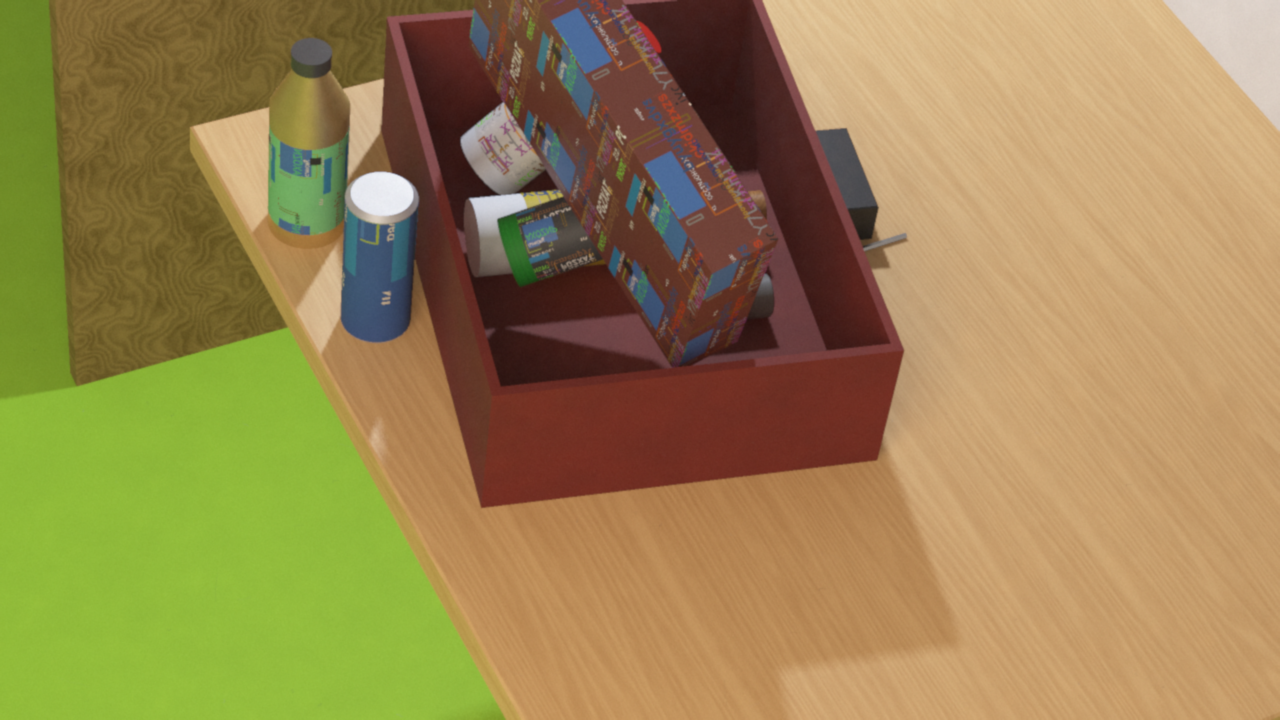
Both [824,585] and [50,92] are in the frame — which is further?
[50,92]

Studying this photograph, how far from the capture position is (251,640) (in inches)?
109.59

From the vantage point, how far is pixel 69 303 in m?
2.90

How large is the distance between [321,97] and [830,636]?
546 millimetres

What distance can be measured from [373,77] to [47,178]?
50.1cm

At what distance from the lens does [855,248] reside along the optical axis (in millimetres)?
2157

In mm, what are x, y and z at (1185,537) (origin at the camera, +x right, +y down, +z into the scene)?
(400, 130, 2158)

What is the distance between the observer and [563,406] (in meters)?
2.05

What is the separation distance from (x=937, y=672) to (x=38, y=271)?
1.36 m

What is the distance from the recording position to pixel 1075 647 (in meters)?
2.08

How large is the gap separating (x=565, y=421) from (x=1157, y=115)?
688 millimetres

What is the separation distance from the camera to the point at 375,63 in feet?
9.34

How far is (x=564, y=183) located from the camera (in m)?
2.14

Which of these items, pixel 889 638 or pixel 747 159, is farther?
pixel 747 159

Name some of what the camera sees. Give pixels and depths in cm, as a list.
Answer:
- box (631, 165): 199.0 cm

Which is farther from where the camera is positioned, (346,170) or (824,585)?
(346,170)

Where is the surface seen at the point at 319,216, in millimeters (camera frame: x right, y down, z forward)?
(-245, -110, 2245)

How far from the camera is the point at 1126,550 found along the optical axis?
2.14 meters
